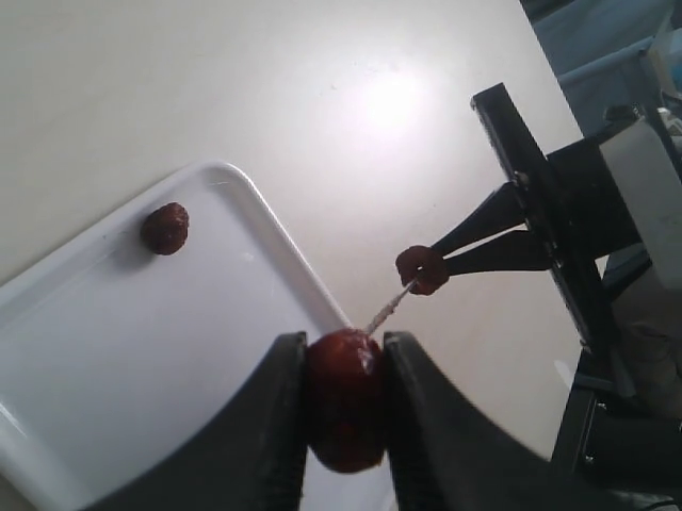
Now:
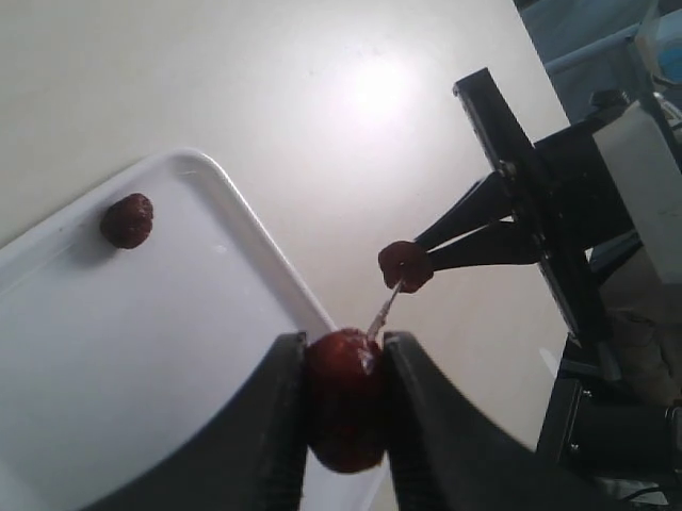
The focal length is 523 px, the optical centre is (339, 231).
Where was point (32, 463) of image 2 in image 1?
[76, 456]
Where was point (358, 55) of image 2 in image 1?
[378, 71]
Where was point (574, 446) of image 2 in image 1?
[589, 458]
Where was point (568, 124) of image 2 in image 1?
[581, 136]
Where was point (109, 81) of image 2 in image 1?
[147, 97]
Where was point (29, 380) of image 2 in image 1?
[74, 377]
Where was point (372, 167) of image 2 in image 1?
[391, 179]
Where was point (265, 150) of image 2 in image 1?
[290, 162]
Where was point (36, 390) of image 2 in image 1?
[80, 386]
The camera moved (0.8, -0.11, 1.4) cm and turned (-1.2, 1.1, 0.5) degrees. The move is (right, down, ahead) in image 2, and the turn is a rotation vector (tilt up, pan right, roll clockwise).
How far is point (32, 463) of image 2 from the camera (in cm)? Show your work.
Match in image 1: (76, 456)
Lens distortion: small
Without the rotation = (76, 456) rotated by (1.2, -1.1, -0.5) degrees = (68, 448)
Shift in x = 68 − 32 = 36 px
Pixels from centre = 68 − 339 = -271 px
Depth = (focal length × move right − pixels from centre × move ahead) / shift = (523 × 0.8 − (-271) × 1.4) / 36 = (418.4 − (-379.4)) / 36 = 797.8 / 36 = 22.2 cm
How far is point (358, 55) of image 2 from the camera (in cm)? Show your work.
Match in image 1: (378, 71)
Lens distortion: small
Without the rotation = (378, 71) rotated by (1.2, -1.1, -0.5) degrees = (367, 59)
Shift in x = 367 − 358 = 9 px, too small to triangulate
Estimated depth ≈ 46.8 cm
